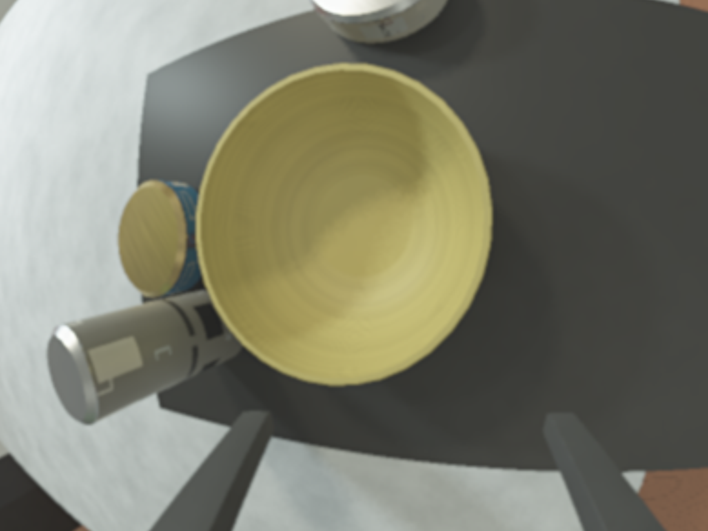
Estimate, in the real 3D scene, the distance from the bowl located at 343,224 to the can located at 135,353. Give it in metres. Straight line: 0.138 meters.
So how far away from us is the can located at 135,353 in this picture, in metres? Roughly 0.172 meters from the viewpoint.
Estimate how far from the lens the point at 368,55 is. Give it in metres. I'd estimate 0.220 meters.
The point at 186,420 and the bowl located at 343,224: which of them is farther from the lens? The point at 186,420 is further.
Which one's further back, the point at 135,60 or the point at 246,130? The point at 135,60 is more distant.
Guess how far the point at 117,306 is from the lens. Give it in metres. Around 0.328 meters.
